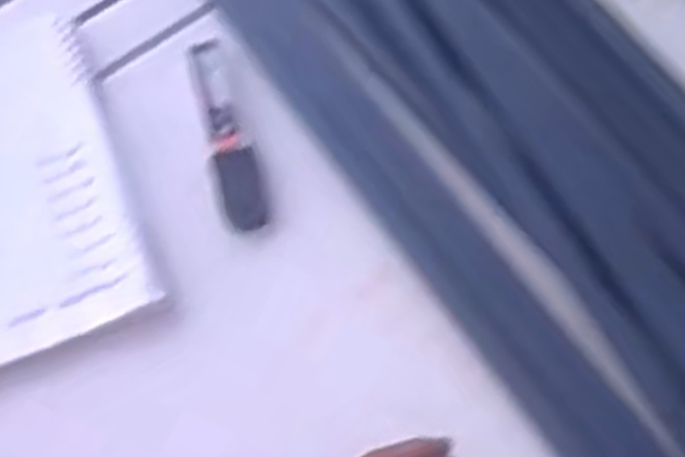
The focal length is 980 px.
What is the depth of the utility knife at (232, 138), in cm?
70.3
